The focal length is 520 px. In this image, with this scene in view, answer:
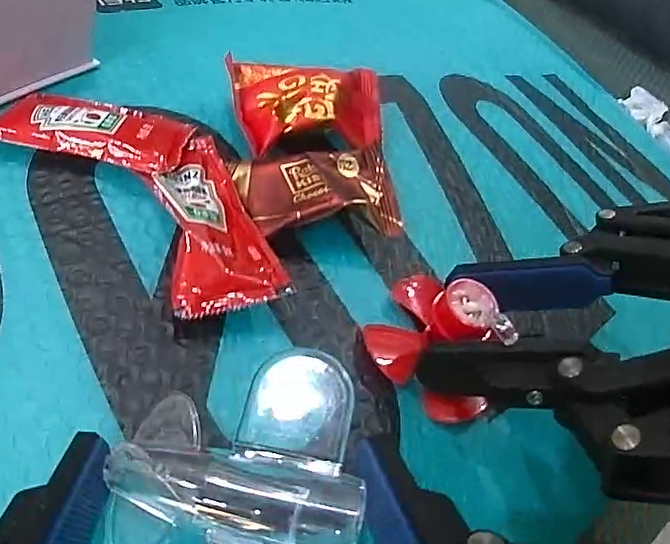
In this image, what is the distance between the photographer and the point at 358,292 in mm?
178

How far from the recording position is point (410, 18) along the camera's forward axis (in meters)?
0.36

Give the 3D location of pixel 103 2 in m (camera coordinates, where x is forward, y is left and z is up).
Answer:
(0.241, 0.121, 0.154)

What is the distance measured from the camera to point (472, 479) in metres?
0.15

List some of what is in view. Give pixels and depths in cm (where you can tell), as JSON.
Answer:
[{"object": "brown chocolate wrapper", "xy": [311, 187], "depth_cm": 17.8}, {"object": "clear plastic clip", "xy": [241, 493]}, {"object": "small red fan toy", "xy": [394, 352], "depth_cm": 15.4}, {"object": "red candy packet", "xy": [303, 100], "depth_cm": 19.1}]

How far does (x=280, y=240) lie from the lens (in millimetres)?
179

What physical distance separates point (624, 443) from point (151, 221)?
150 mm

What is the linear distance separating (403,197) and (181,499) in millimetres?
152

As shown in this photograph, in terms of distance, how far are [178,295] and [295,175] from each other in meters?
0.06

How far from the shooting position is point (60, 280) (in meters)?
0.14

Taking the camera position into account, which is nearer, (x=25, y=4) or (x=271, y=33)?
(x=25, y=4)

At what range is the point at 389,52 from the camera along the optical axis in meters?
0.30

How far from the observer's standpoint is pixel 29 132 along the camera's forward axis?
0.15 metres

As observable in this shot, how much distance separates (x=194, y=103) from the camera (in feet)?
0.68

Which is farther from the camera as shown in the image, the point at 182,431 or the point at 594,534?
the point at 594,534

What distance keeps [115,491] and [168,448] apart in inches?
0.68

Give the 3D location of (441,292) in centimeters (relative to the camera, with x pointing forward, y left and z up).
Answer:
(15.9, -3.3, -0.6)

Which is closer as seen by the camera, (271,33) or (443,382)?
(443,382)
